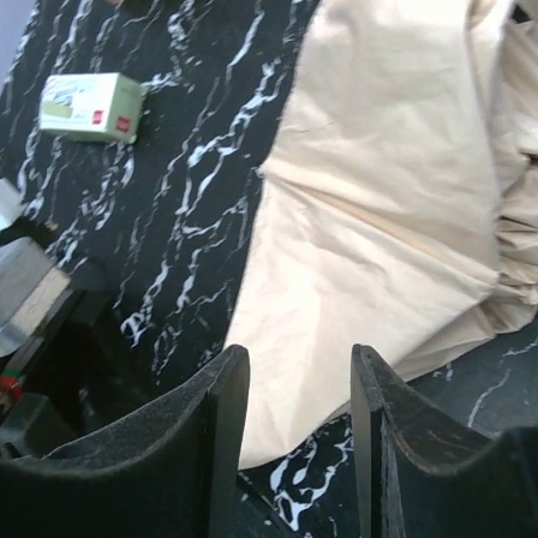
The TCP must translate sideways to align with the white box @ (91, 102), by 202 mm to the left.
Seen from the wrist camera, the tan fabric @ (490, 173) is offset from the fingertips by 76 mm to the right.
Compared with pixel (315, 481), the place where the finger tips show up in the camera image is higher.
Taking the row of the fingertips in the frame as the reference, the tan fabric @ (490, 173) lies above it.
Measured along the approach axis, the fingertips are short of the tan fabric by 88 mm.
